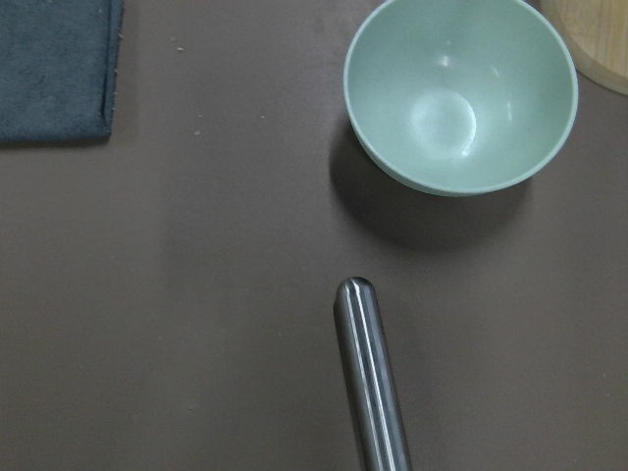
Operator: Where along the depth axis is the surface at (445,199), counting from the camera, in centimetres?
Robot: 30.3 centimetres.
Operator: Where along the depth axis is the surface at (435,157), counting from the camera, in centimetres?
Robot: 30.1 centimetres.
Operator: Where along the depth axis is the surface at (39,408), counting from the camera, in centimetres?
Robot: 28.0 centimetres.
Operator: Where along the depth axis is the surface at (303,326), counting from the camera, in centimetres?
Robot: 28.8 centimetres.
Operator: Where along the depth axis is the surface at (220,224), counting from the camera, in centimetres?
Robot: 30.2 centimetres.
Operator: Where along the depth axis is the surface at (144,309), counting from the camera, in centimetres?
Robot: 29.2 centimetres.
